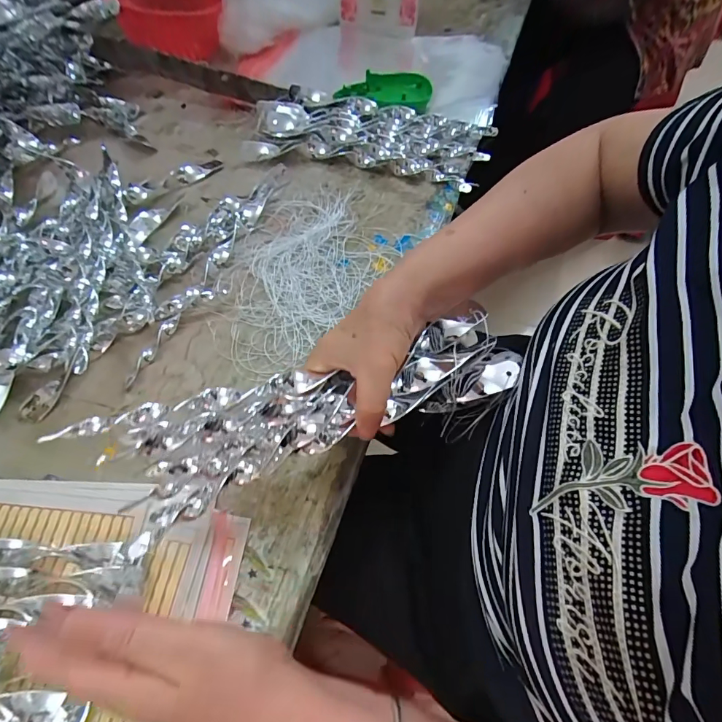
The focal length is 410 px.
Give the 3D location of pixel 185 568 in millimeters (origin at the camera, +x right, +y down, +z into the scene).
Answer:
(-138, 163, 326)

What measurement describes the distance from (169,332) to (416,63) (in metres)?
0.661

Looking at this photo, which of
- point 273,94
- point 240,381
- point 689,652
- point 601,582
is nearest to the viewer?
point 689,652

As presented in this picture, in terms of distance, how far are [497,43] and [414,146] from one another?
355mm

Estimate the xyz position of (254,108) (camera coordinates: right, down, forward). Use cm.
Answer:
(-15.4, -36.8, 60.2)

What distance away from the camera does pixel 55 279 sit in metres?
0.432

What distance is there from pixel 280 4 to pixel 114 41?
0.275m

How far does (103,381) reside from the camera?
41.3cm

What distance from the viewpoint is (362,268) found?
18.81 inches

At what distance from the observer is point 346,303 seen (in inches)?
17.93

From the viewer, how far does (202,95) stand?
2.043 ft

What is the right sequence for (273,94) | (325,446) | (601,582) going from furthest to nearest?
1. (273,94)
2. (325,446)
3. (601,582)

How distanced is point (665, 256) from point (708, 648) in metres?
0.179

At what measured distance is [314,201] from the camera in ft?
1.744

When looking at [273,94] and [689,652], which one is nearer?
[689,652]

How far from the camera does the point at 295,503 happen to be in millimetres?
357

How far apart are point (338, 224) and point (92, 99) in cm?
44.0

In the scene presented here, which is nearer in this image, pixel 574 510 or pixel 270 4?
pixel 574 510

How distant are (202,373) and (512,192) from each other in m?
0.326

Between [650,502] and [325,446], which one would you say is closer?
[650,502]

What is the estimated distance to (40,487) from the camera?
357 mm

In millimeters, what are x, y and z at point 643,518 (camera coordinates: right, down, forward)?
(123, 68, 180)

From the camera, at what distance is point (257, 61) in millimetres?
701
